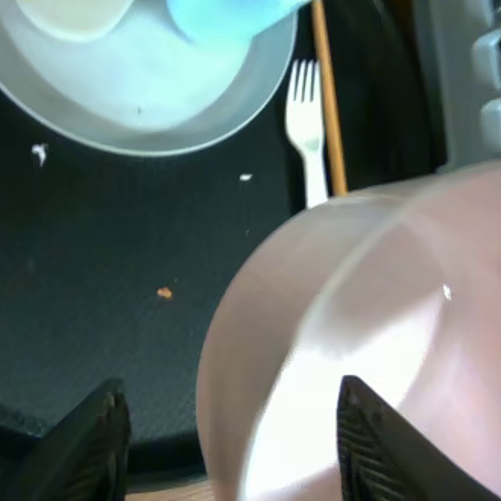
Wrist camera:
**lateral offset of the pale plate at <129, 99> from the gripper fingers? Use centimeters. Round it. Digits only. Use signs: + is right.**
-6

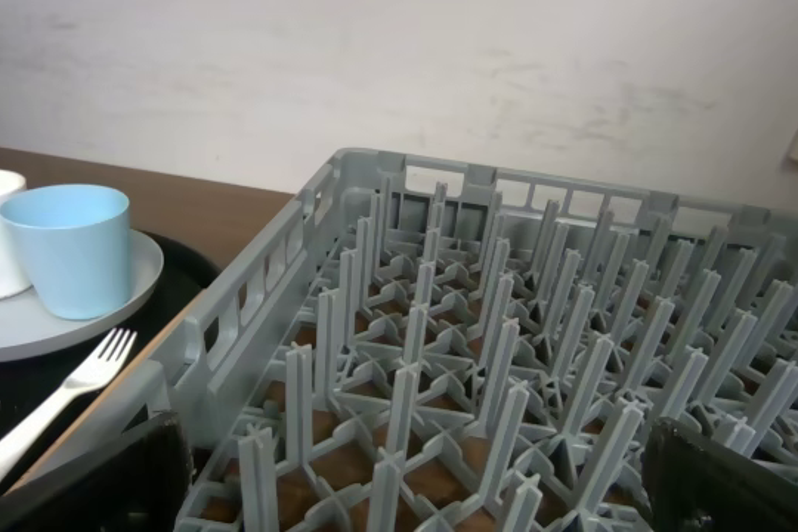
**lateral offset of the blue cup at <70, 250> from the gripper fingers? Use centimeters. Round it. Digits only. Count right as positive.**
-24

